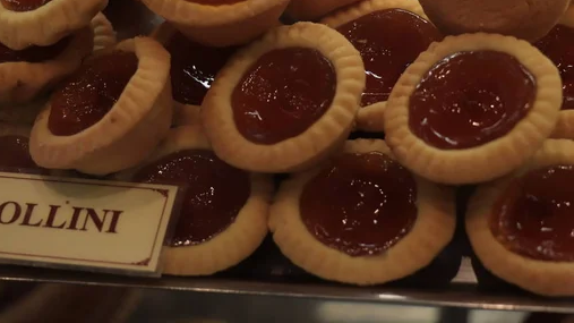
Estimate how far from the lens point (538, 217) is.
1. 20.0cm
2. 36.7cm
2
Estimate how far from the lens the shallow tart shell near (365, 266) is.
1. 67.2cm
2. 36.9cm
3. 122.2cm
2
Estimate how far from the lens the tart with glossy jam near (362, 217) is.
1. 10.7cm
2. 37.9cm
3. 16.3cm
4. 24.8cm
2
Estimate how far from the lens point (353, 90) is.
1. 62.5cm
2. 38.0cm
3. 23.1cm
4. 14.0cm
2
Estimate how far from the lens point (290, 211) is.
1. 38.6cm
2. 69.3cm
1
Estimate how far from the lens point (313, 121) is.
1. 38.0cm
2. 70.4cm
1
